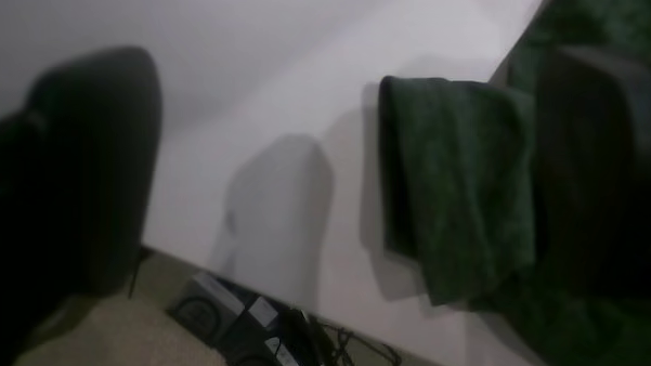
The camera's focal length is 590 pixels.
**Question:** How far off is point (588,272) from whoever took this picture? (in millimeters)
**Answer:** That's 80 mm.

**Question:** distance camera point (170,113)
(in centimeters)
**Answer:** Maybe 20.7 cm.

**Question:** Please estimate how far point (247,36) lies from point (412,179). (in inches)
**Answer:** Straight line: 3.1 in.

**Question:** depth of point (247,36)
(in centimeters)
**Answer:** About 20.6 cm from the camera.

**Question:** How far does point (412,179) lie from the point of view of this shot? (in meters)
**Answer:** Approximately 0.186 m.

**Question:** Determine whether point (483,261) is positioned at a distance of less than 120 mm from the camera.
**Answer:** no

